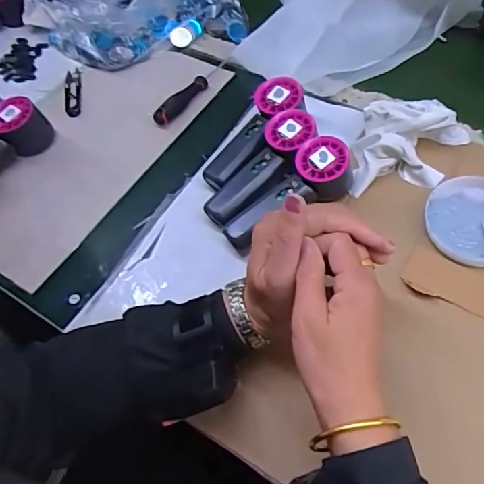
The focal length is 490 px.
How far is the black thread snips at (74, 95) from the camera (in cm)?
68.8
